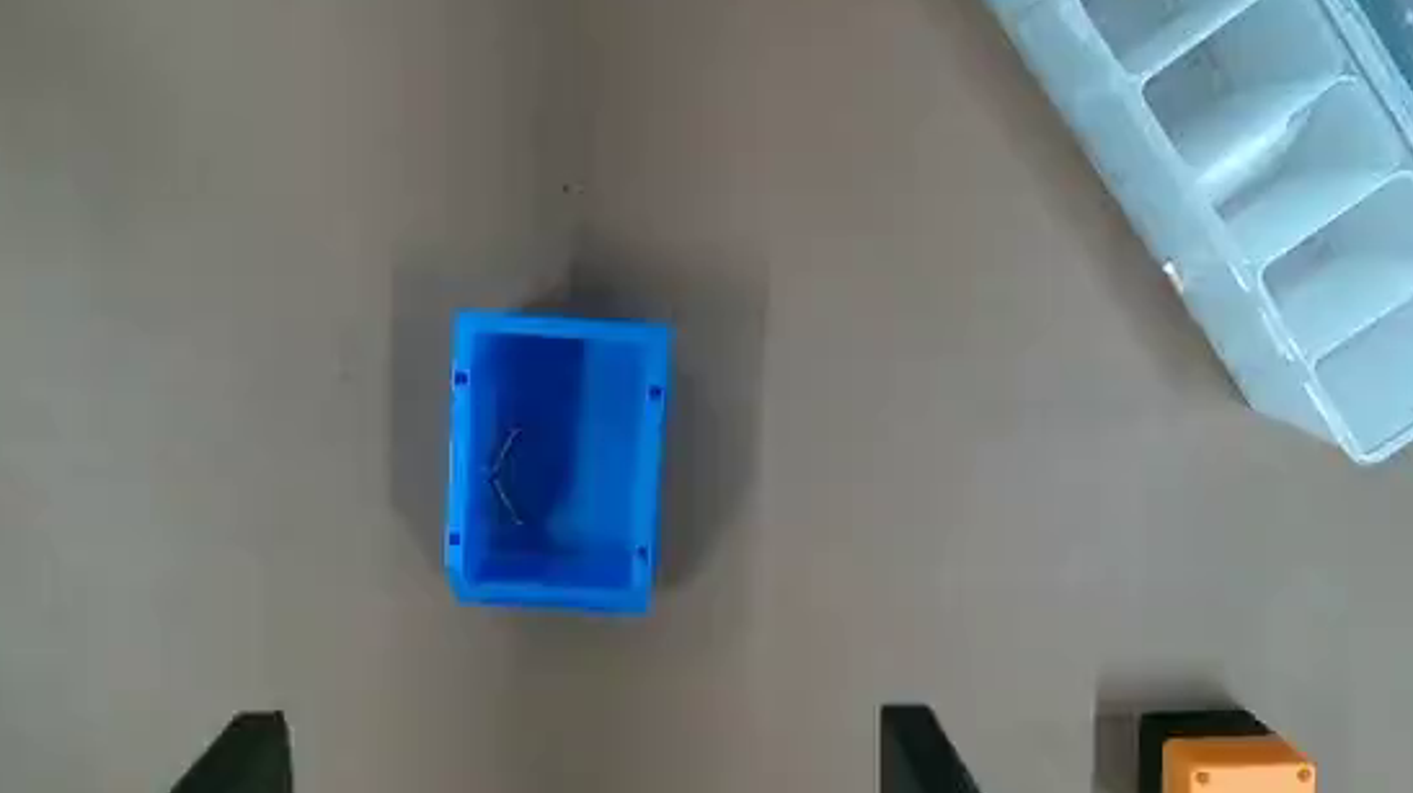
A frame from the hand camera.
camera-to-box located at <463, 489> distance: 54 cm.
the box located at <463, 489> grasp width: 11 cm.
